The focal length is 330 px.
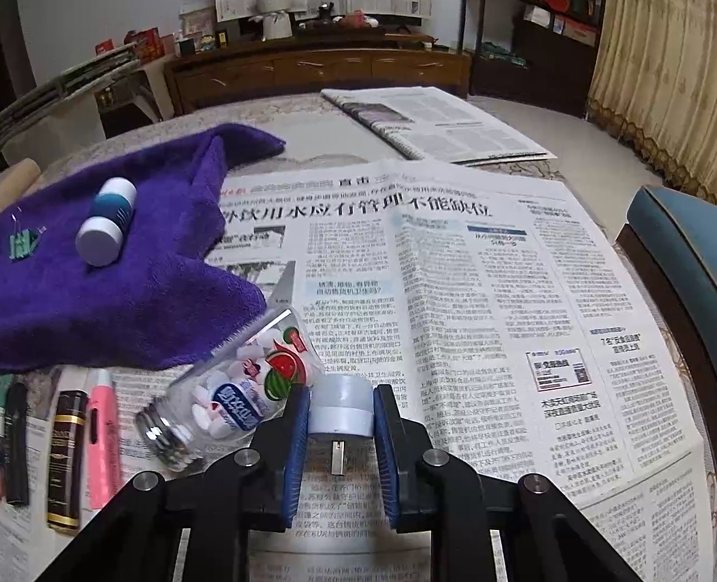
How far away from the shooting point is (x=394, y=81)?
1707mm

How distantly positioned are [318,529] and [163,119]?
2.201 m

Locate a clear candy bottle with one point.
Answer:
(231, 398)

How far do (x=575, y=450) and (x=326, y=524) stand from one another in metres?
0.118

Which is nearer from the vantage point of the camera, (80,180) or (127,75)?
(80,180)

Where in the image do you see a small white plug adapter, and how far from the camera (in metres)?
(341, 409), 0.099 metres

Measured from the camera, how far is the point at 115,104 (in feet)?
4.721

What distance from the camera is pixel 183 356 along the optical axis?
15.0cm

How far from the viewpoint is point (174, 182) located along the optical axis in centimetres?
26.4

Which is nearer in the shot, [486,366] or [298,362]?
[298,362]

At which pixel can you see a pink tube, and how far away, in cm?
[103, 444], 10.7 cm

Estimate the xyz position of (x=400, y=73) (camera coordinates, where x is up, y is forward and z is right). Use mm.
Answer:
(1290, 1673, 263)

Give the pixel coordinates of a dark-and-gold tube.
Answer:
[65,455]

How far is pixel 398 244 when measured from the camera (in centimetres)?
20.6

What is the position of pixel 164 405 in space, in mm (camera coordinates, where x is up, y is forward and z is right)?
(-43, 107, -74)

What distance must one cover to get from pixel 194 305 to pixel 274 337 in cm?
5.5

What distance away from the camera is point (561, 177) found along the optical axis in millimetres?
294

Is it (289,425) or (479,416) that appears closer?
(289,425)

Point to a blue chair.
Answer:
(703, 276)

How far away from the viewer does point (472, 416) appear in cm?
13.4

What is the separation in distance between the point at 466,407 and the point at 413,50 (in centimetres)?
206.4

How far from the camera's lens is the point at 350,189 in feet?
0.823
